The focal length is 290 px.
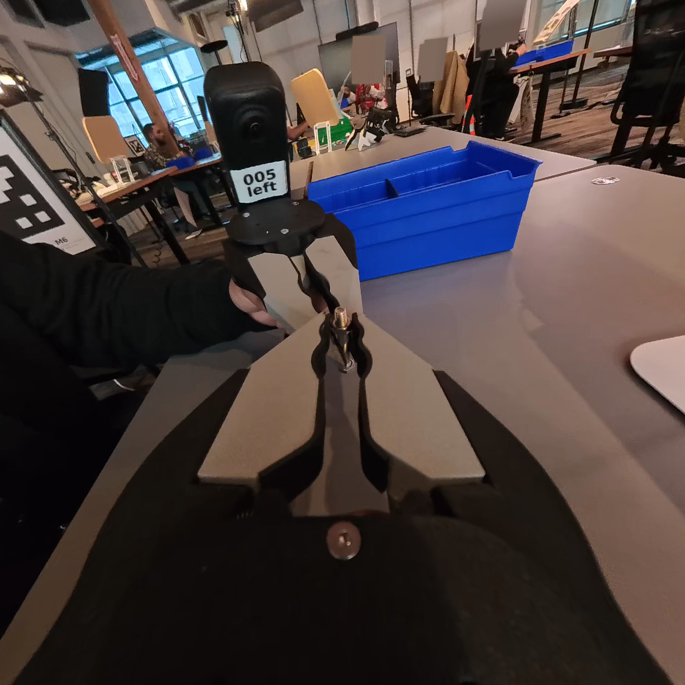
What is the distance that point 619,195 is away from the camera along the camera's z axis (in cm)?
43.0

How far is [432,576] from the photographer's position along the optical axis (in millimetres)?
45

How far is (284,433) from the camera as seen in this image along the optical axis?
0.240 feet

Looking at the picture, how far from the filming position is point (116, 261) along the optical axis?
134.7cm

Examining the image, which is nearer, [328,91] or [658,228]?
[658,228]

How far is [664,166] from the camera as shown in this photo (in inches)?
80.63

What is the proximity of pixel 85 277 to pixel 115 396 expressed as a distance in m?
1.367

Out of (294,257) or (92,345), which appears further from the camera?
(92,345)

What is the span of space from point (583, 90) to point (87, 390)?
7.516 m

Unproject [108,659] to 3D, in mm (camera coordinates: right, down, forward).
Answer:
(-31, 42, 38)

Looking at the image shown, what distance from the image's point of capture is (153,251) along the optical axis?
362.7cm

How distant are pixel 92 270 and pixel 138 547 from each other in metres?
0.413

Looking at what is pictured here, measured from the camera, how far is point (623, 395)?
204 mm

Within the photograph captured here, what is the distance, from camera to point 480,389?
0.767 feet

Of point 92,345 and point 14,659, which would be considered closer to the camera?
point 14,659

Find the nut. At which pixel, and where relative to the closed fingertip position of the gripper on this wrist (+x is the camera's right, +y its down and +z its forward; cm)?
(339, 326), offset (-0.1, 0.7, -1.1)

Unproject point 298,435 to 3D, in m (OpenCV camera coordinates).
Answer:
(-0.011, 0.024, 0.073)

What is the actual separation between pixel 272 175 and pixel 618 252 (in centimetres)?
38.4
